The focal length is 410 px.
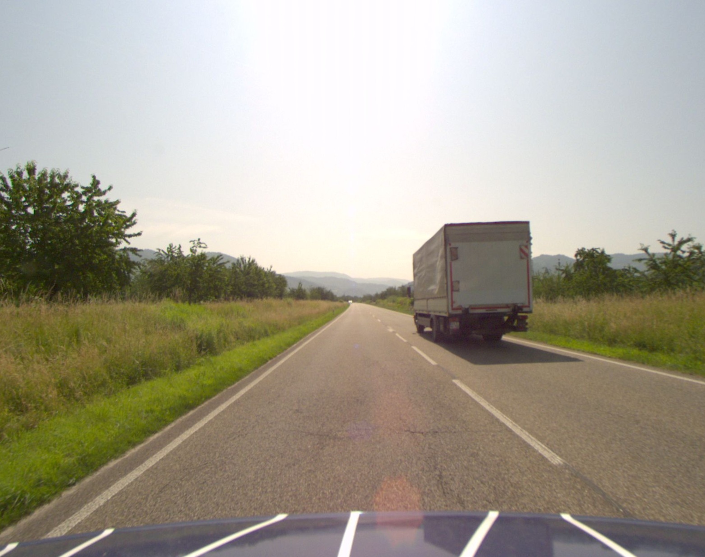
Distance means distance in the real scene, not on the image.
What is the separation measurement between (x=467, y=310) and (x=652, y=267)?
20.7m

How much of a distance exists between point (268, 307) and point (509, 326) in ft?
73.0

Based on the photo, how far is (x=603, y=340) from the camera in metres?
13.6

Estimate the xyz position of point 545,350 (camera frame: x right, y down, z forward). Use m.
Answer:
(5.93, 2.22, 12.39)

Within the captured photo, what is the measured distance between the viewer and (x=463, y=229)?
10.6 metres

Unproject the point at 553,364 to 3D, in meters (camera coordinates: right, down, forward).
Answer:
(4.97, 2.13, 9.91)

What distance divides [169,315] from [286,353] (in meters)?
3.98

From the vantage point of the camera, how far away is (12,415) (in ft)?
19.2

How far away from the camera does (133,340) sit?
10.5 metres

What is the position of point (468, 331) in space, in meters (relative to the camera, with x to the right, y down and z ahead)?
(3.10, 1.41, 10.79)

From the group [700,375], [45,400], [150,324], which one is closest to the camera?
[45,400]

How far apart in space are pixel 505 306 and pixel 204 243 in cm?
3280

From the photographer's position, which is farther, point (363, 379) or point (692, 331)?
point (692, 331)

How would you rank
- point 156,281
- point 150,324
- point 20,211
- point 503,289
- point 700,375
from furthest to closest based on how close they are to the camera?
1. point 156,281
2. point 20,211
3. point 150,324
4. point 503,289
5. point 700,375

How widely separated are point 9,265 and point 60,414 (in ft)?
55.2

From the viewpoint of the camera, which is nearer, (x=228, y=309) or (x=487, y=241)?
(x=487, y=241)

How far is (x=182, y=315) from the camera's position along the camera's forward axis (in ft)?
46.9

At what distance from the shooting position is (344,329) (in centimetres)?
2486

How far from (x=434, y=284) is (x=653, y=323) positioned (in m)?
6.92

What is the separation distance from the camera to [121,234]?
69.8 ft

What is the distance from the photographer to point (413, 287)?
1944cm

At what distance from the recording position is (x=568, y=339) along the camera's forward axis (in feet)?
51.1
